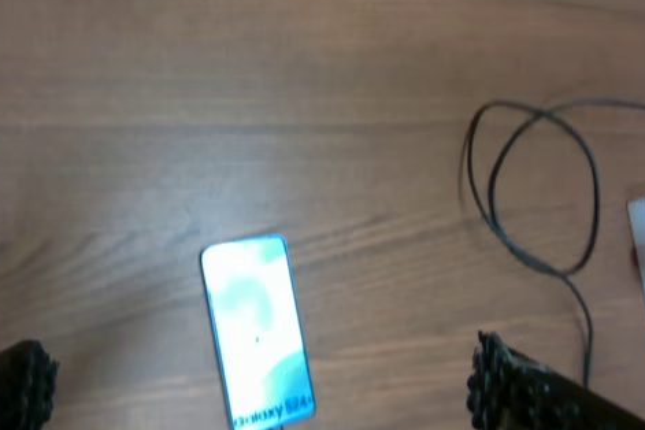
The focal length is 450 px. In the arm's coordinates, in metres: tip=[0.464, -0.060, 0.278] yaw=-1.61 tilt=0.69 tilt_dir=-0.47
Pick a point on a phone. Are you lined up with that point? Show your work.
Phone: at (245, 264)
Going straight down, the gripper lands at: (149, 300)
Error right in the picture ~ 0.077 m
Error up in the picture ~ 0.030 m
Picture right, in the arm's axes = (cos(yaw), sin(yaw)) = (cos(-1.61), sin(-1.61)) = (-0.039, -0.999)
Picture up, in the arm's axes = (-sin(yaw), cos(yaw)) = (0.999, -0.039)
Move = error right * picture right + error up * picture up = 0.077 * (-0.039, -0.999) + 0.030 * (0.999, -0.039) = (0.027, -0.078) m
Target = tip + move = (0.464, -0.060) + (0.027, -0.078) = (0.491, -0.138) m
Length of the move = sqrt(0.027**2 + (-0.078)**2) = 0.083 m
Lined up (within 0.02 m)? 0.083 >= 0.02, so no
